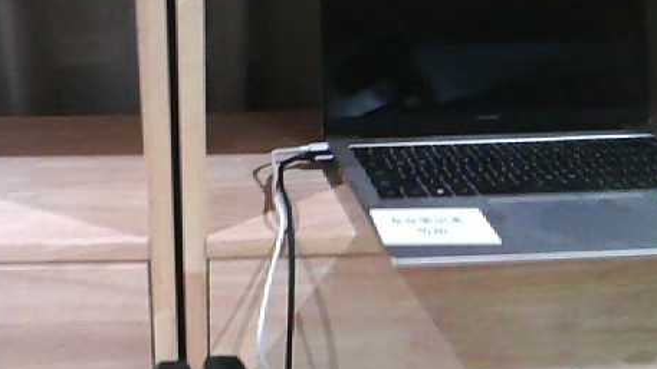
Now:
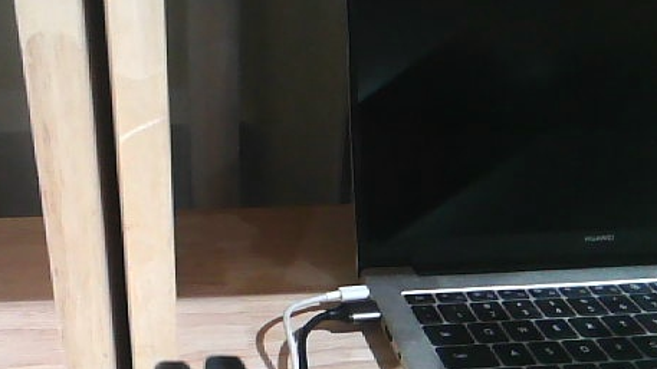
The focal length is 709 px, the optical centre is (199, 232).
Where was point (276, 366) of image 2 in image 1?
[264, 184]
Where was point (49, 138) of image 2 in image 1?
[143, 2]
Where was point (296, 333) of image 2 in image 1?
[278, 162]
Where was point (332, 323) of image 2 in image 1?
[302, 162]
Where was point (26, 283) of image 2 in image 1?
[98, 148]
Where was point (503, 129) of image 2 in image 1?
[422, 42]
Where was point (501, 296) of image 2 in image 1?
[413, 147]
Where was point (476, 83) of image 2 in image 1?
[404, 10]
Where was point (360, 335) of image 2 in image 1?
[320, 171]
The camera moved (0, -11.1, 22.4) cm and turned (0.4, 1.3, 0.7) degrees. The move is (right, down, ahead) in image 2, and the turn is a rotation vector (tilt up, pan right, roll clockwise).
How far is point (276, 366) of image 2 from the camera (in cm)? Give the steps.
Same point in image 1: (264, 184)
Lens distortion: small
Corrected for the turn = (264, 184) rotated by (-0.4, -1.3, -0.7) degrees = (247, 188)
Shift in y = 188 - 366 = -178 px
Pixels from centre = 188 - 232 = -44 px
Depth = (focal length * move down - pixels from centre * move ahead) / shift = (709 * (-11.1) - (-44) * 22.4) / (-178) = (-7869.9 - (-985.6)) / (-178) = -6884.3 / (-178) = 38.7 cm
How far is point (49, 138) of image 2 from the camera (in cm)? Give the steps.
Same point in image 1: (143, 2)
Lens distortion: small
Corrected for the turn = (143, 2) rotated by (-0.4, -1.3, -0.7) degrees = (124, 8)
Shift in y = 8 - 138 = -130 px
Pixels from centre = 8 - 232 = -224 px
Depth = (focal length * move down - pixels from centre * move ahead) / shift = (709 * (-11.1) - (-224) * 22.4) / (-130) = (-7869.9 - (-5017.6)) / (-130) = -2852.3 / (-130) = 21.9 cm
